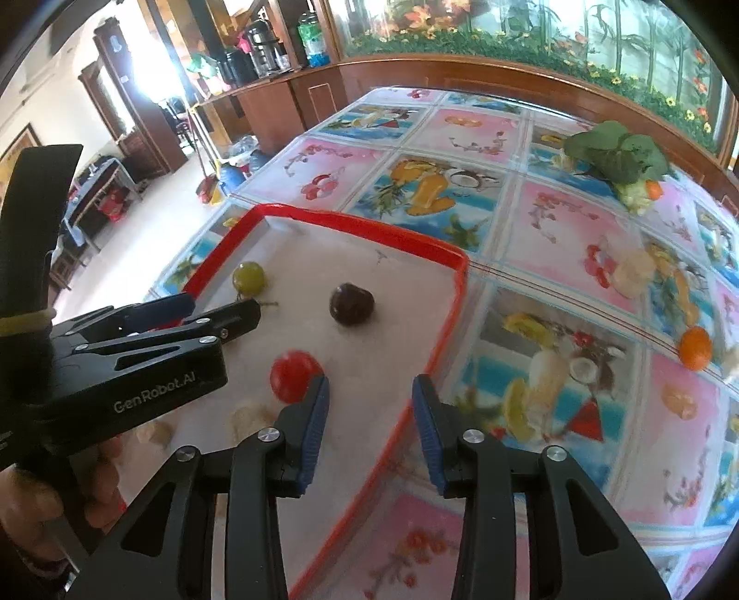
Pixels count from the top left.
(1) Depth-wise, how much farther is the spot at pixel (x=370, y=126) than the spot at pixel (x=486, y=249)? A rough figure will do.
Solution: 0.14 metres
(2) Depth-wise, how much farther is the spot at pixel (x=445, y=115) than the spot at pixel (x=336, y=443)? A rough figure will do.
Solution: 0.18 metres
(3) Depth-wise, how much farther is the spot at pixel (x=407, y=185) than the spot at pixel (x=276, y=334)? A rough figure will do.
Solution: 0.06 metres
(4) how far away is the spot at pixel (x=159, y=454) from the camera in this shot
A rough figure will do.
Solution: 0.16 metres
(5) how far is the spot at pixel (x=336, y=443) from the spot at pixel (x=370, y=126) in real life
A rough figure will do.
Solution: 0.39 metres
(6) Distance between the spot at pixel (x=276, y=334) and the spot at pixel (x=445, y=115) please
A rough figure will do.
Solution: 0.38 metres
